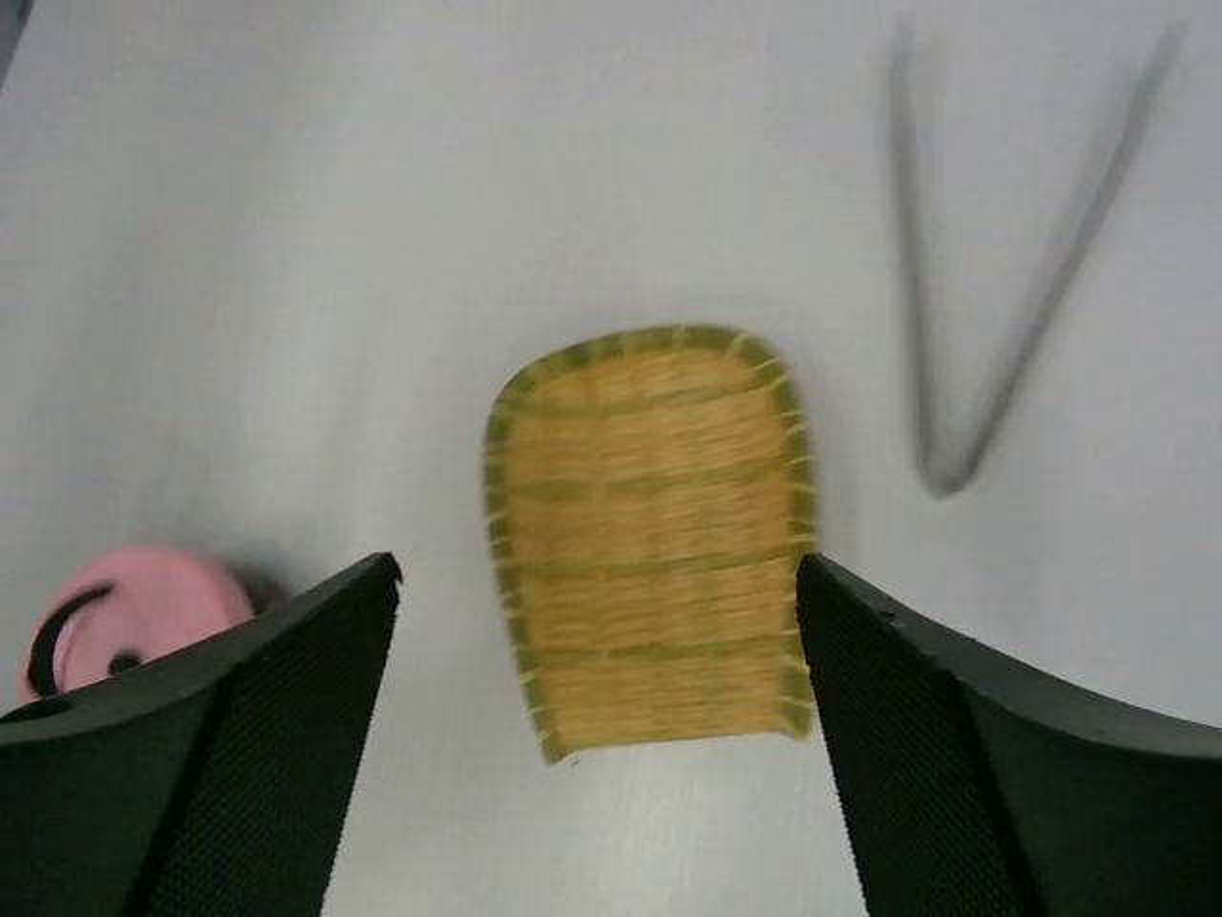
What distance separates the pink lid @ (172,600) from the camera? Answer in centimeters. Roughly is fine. 37 cm
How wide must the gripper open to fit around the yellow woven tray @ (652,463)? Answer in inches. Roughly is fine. 6 in
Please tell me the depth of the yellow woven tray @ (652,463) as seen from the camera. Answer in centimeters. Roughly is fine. 41 cm
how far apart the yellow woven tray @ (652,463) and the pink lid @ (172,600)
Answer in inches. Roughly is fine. 10 in
